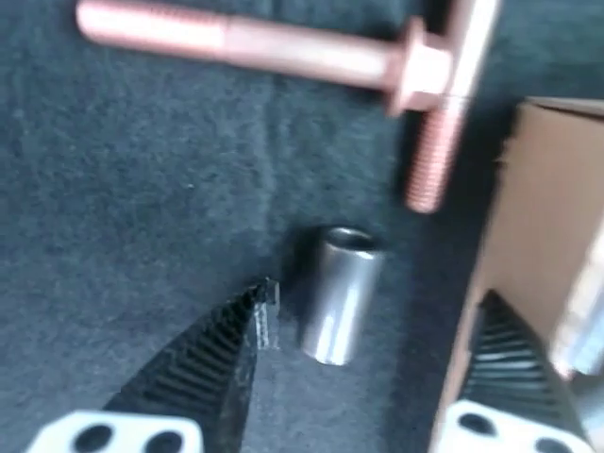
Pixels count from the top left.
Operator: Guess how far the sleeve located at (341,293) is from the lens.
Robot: 0.116m.
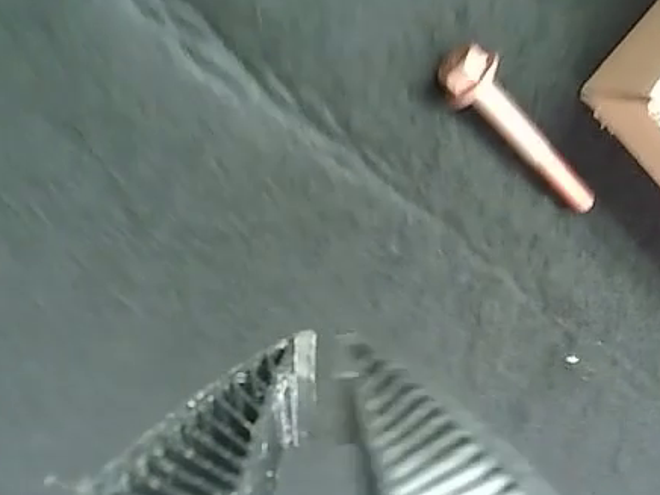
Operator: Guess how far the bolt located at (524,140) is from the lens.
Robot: 0.222m.
